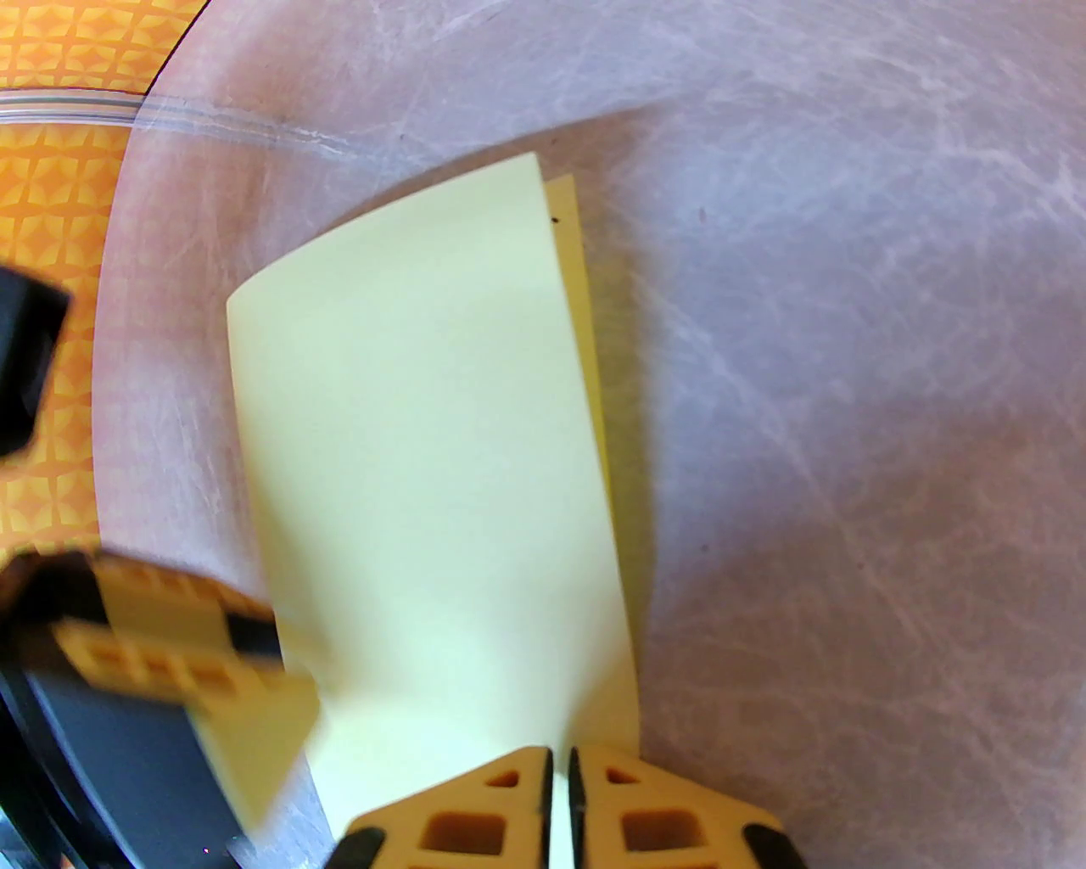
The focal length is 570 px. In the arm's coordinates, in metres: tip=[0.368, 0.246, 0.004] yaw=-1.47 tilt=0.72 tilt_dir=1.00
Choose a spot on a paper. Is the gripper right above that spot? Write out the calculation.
Paper: pixel (431, 517)
Going straight down, the gripper lands at: (571, 744)
Gap right in the image ≈ -0.028 m
Gap up in the image ≈ 0.039 m
Image right, in the arm's axes = (cos(yaw), sin(yaw)) = (cos(-1.47), sin(-1.47)) = (0.101, -0.995)
Image up, in the arm's axes = (-sin(yaw), cos(yaw)) = (0.995, 0.101)
Move = gap right * image right + gap up * image up = -0.028 * (0.101, -0.995) + 0.039 * (0.995, 0.101) = (0.036, 0.032) m
New position = tip + move = (0.368, 0.246) + (0.036, 0.032) = (0.404, 0.278) m
Length of the move = sqrt(0.036^2 + 0.032^2) = 0.048 m
Lined up (within 0.02 m)? 0.048 >= 0.02, so no
